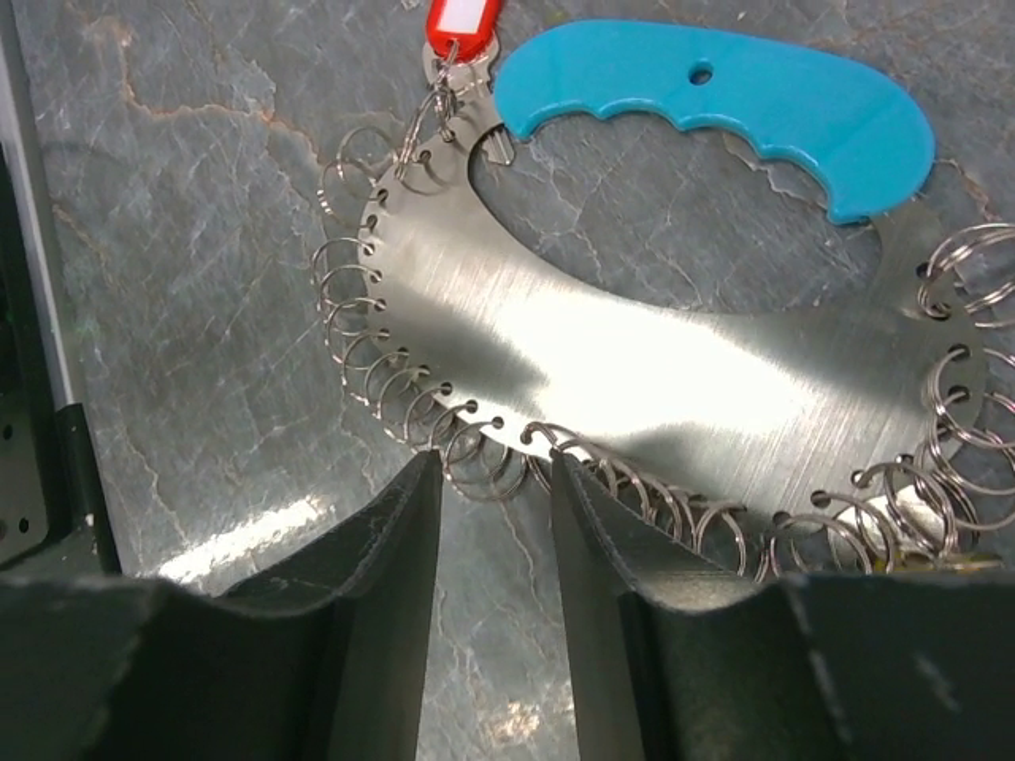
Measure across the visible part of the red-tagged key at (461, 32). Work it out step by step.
Real span: about 2.2 cm
Endpoints: (425, 32), (494, 32)
Apparent span = 494 - 425 = 69 px
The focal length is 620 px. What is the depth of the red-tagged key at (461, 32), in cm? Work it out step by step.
Depth = focal length * real span / apparent span = 620 * 2.2 / 69 = 19.8 cm
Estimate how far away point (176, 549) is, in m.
0.224
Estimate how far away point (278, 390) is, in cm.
21.2
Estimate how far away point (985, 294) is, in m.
0.137
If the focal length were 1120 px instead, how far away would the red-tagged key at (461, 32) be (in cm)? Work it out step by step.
Depth = focal length * real span / apparent span = 1120 * 2.2 / 69 = 35.7 cm
